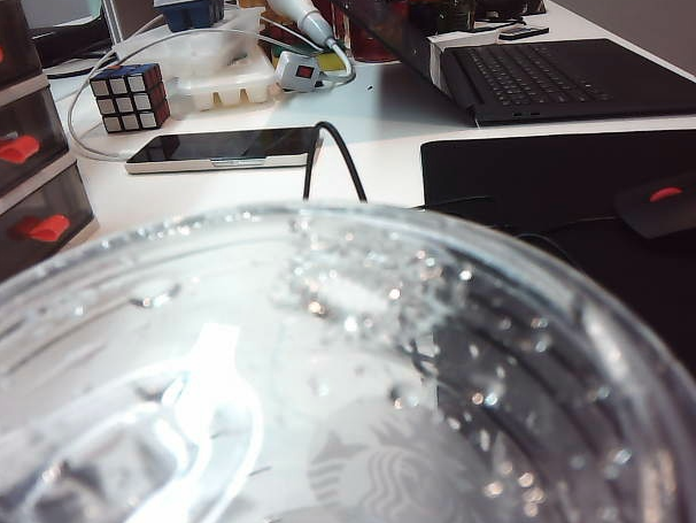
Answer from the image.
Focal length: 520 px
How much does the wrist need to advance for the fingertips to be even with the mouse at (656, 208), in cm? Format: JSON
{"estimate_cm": 20.0}

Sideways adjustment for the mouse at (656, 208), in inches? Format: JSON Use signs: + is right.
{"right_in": 7.2}

